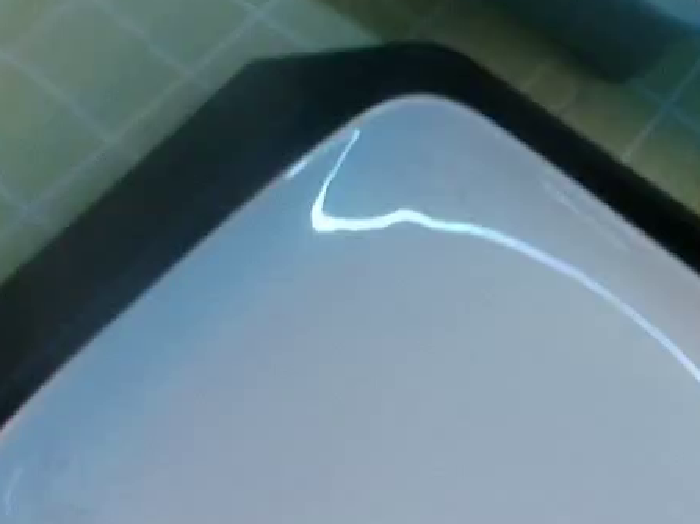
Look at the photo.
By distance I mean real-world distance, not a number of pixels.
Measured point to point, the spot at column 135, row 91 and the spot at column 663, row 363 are 0.21 m apart.
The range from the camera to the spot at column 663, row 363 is 0.50 m.
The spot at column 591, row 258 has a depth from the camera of 0.51 m.
